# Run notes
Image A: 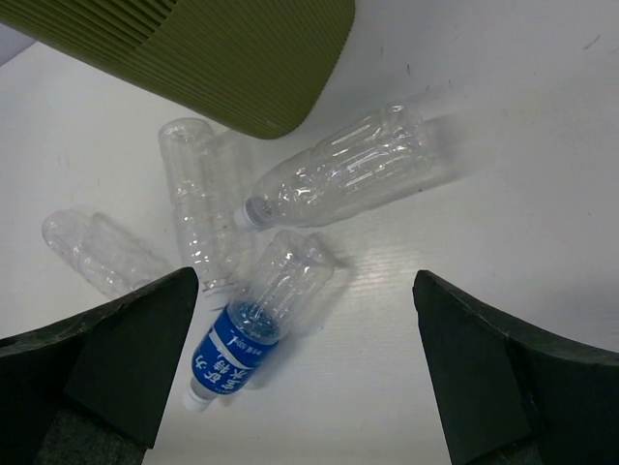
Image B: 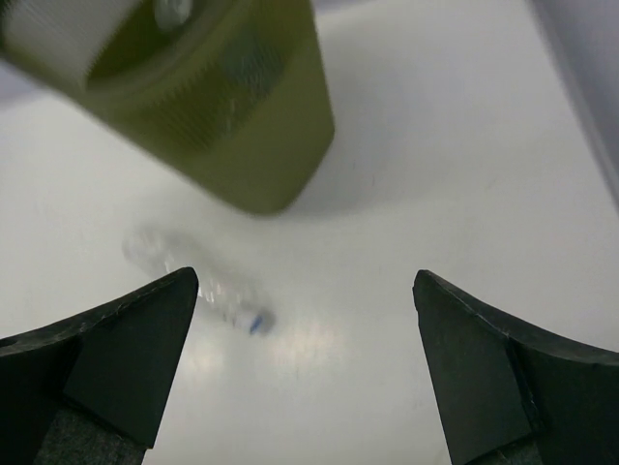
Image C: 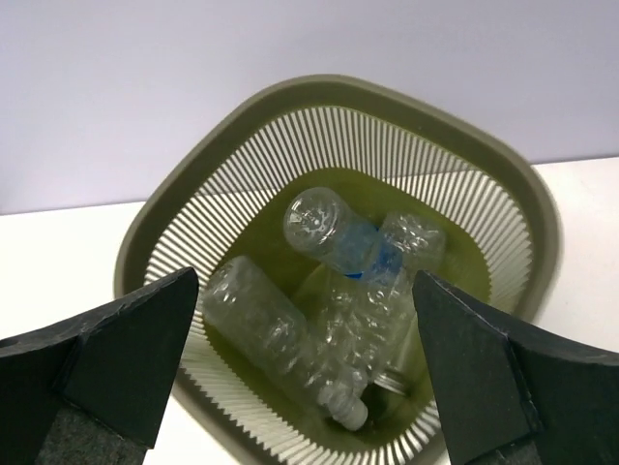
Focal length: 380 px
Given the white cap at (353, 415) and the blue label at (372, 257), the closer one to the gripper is the blue label.
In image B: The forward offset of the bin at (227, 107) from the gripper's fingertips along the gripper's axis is 19 cm.
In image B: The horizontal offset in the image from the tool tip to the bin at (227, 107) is 7 cm to the left.
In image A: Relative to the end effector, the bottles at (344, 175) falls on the right.
